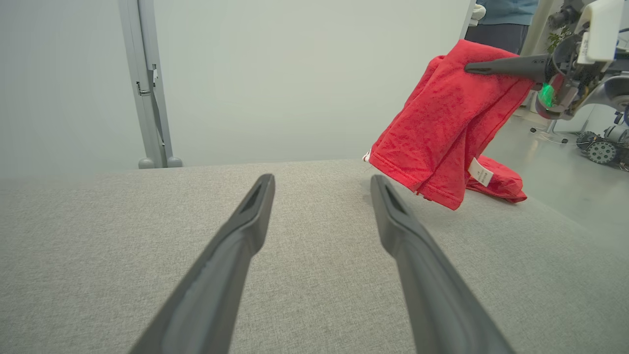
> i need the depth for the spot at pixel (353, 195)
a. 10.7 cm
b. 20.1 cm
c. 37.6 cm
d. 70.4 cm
c. 37.6 cm
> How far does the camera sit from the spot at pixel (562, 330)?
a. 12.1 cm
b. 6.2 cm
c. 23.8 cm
c. 23.8 cm
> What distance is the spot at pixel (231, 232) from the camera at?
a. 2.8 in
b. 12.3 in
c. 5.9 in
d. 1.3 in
a. 2.8 in
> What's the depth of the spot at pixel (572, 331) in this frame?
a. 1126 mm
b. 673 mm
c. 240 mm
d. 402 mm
c. 240 mm
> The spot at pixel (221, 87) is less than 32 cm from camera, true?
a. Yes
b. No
b. No
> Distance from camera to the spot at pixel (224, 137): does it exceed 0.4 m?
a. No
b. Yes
b. Yes
